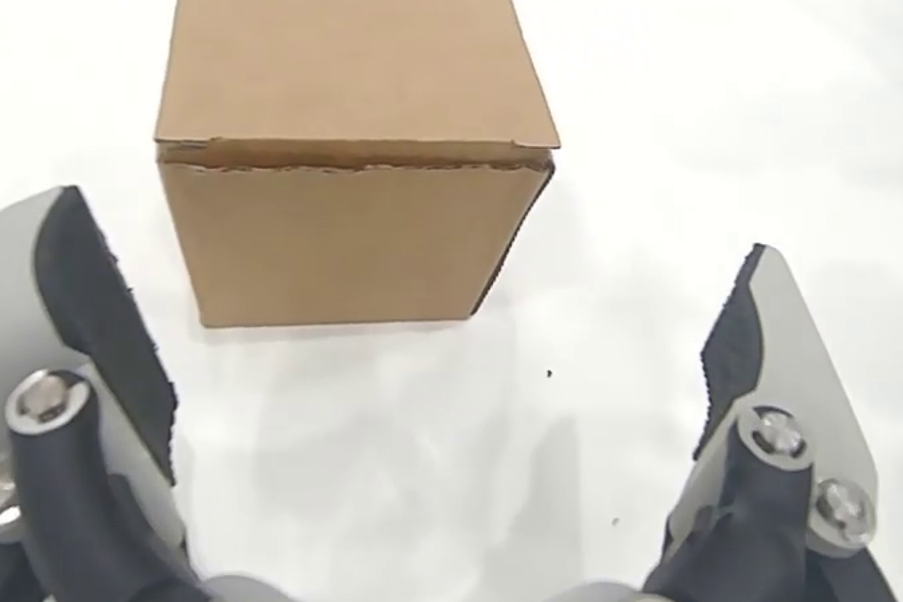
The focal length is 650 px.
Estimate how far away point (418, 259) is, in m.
0.167
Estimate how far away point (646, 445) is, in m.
0.191
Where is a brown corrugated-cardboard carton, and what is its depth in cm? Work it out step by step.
Pixel: (358, 138)
Endpoints: (159, 117), (556, 146)
Size in the image = √((556 - 159)² + (146 - 117)²) = 398 px
Physical size ≈ 8.0 cm
Depth = focal length · physical size / size in the image = 650 · 8.0 / 398 = 13.1 cm
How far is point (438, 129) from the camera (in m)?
0.132
